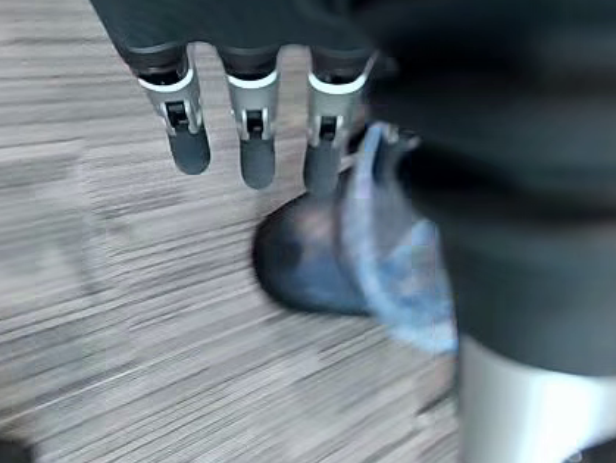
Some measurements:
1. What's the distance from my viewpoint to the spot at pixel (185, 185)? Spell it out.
Twenty-three inches
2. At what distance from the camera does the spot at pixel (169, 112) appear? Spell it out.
Six inches
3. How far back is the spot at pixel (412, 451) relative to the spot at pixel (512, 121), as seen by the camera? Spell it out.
Twenty-six inches
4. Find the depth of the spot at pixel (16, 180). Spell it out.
Twenty inches
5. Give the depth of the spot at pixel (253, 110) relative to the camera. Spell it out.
Seven inches
